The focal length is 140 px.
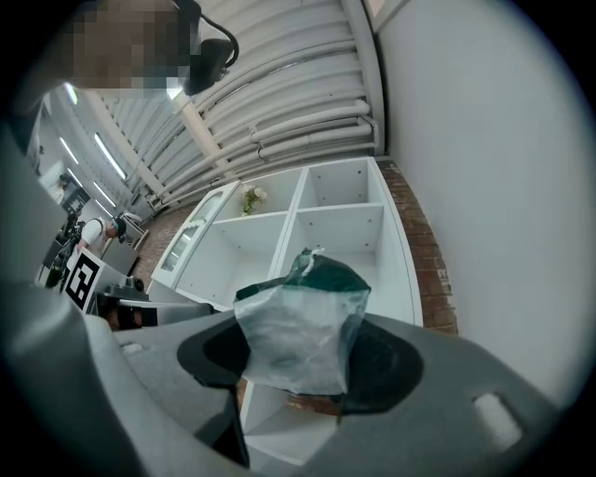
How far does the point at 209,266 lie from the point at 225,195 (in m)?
0.403

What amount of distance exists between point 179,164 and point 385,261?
3352mm

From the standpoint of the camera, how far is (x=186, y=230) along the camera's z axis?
67.0 cm

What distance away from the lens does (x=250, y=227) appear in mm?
577

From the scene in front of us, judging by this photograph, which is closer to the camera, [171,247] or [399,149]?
[171,247]

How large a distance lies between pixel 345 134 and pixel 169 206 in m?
3.762

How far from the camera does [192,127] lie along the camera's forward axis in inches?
50.35

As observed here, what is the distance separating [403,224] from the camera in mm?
691

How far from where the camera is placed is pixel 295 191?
538 mm

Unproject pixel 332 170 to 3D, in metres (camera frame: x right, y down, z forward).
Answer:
(0.165, -0.321, 0.642)

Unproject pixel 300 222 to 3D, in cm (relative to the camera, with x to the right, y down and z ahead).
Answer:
(0.4, -5.0, 48.4)

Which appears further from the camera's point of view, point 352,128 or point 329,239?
point 352,128

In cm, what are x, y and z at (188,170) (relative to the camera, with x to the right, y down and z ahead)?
(-157.5, -93.6, 159.4)

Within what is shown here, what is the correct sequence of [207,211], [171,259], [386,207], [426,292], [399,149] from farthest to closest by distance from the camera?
[399,149]
[207,211]
[171,259]
[426,292]
[386,207]

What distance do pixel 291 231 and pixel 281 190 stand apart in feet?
1.572

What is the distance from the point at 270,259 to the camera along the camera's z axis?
693mm

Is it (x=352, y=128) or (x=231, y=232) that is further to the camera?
(x=352, y=128)

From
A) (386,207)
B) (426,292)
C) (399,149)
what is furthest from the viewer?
(399,149)

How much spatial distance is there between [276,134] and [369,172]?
3.346 feet

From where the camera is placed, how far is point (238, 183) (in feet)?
2.618

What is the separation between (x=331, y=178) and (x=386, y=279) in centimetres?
53.1

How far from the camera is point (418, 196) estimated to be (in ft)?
2.420

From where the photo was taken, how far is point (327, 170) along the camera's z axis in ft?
2.116
